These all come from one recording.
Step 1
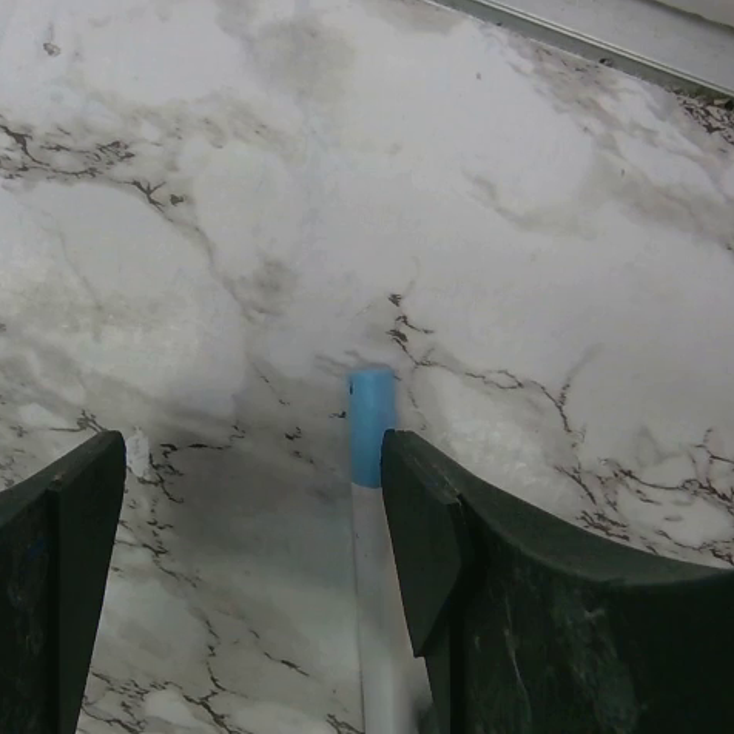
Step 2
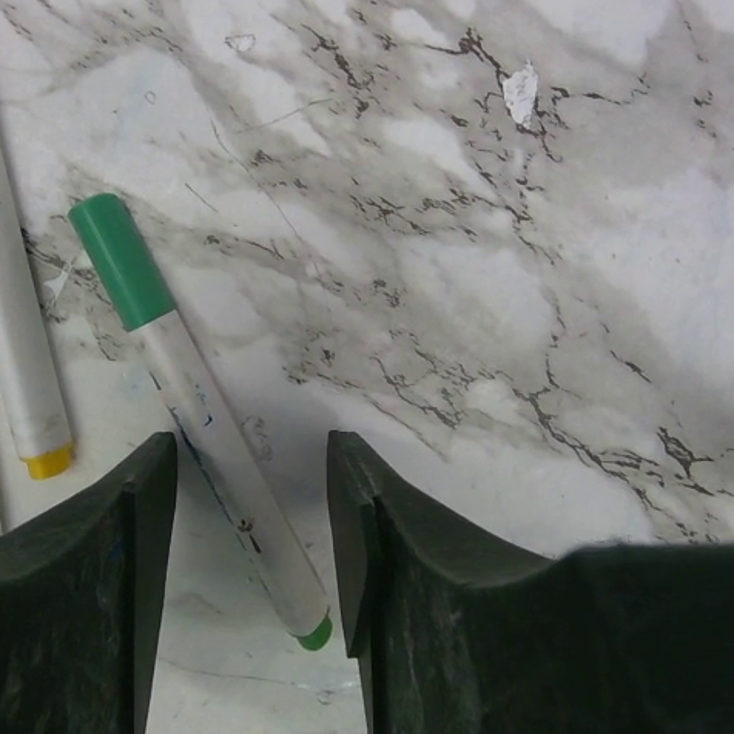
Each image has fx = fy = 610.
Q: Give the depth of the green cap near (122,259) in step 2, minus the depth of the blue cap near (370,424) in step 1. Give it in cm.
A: -2.7
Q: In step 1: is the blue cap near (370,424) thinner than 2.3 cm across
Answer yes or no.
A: Yes
